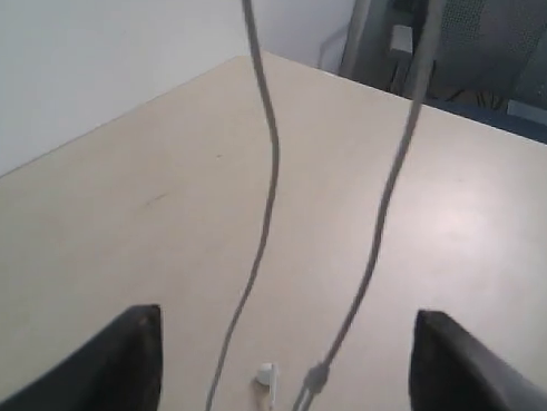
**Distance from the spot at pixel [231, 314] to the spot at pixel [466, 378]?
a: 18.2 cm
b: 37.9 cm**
b

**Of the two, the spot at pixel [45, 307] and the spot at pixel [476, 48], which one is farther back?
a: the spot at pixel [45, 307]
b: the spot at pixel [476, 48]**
b

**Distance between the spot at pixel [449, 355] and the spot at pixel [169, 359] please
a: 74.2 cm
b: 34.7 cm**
b

